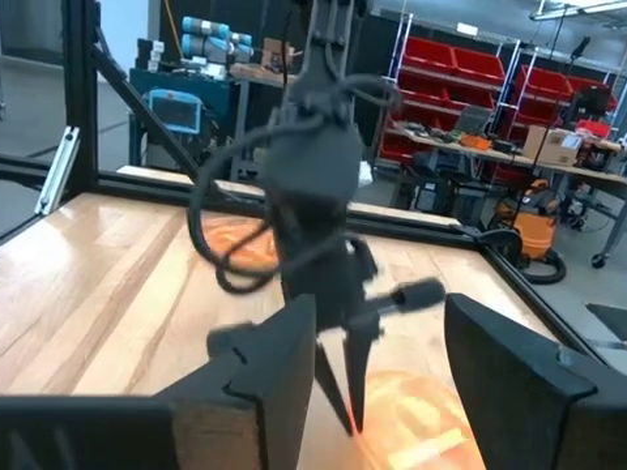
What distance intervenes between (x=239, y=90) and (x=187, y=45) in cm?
37.4

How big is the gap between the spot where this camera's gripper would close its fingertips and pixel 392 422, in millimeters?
301

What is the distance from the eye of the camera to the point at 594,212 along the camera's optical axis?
12.752 feet

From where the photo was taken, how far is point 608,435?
4.8 centimetres

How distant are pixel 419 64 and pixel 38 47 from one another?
12.873 feet

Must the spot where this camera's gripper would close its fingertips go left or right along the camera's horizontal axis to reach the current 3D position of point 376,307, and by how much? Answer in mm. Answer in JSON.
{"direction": "right", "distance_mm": 32}

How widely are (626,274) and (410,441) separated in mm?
3762

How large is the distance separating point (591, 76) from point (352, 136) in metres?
5.039

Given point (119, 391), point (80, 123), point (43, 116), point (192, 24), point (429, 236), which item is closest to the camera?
point (119, 391)

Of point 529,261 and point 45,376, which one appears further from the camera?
point 529,261

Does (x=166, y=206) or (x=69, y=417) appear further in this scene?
(x=166, y=206)

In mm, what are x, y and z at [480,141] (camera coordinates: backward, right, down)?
(-3063, 1234, -691)

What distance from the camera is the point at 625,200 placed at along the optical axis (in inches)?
127.85

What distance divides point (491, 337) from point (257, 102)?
2812 millimetres

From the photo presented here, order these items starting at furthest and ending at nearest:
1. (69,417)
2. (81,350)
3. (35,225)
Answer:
(35,225), (81,350), (69,417)

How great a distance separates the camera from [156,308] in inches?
18.14

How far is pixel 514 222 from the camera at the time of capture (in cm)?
288.3

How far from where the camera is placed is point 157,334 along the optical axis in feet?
1.387

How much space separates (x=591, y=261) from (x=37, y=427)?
13.218 feet

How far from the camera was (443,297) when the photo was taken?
0.321m

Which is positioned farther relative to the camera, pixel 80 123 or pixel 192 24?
pixel 192 24

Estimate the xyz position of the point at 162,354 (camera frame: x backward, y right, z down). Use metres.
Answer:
(-0.399, -0.139, 0.111)

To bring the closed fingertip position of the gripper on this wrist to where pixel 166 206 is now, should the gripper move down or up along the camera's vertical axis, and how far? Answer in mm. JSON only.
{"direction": "up", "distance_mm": 66}

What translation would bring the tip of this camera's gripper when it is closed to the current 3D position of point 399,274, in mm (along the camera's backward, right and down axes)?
(-531, 114, 42)

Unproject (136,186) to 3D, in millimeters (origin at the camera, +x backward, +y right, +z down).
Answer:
(-747, -304, -84)

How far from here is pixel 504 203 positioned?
9.864 ft

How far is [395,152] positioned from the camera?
382.9 cm
